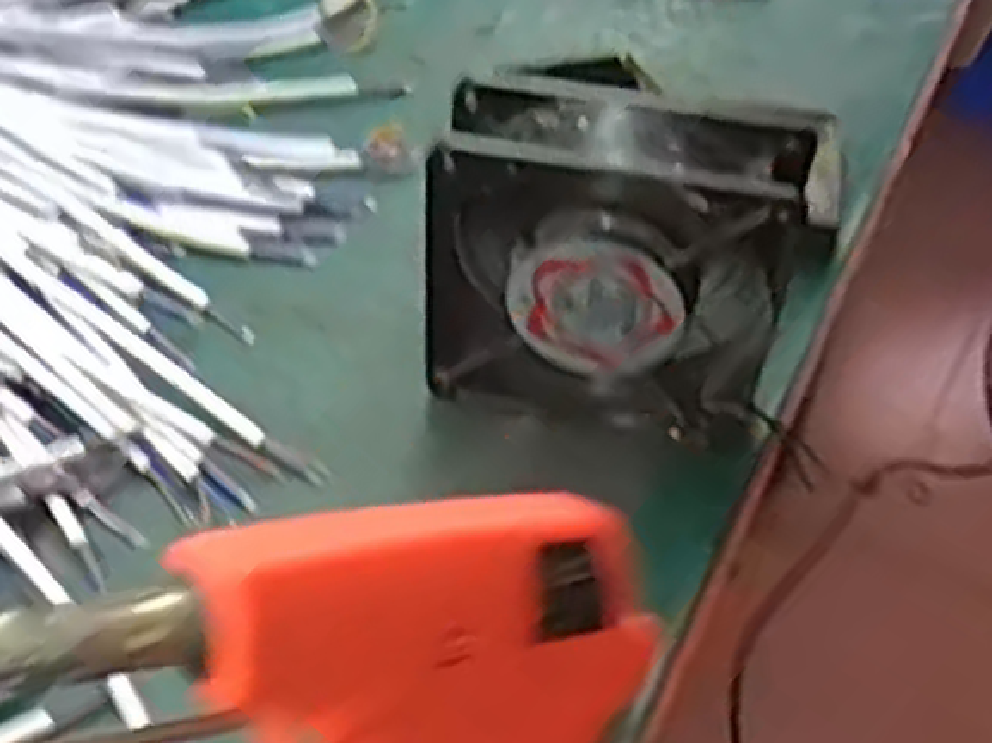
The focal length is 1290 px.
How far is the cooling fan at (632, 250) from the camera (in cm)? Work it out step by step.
Edges: (424, 242), (836, 242)
Real size ≈ 14.4 cm
Size in pixels = 836 − 424 = 412 px
Distance from the camera = focal length × real size / size in pixels = 1290 × 14.4 / 412 = 45.1 cm
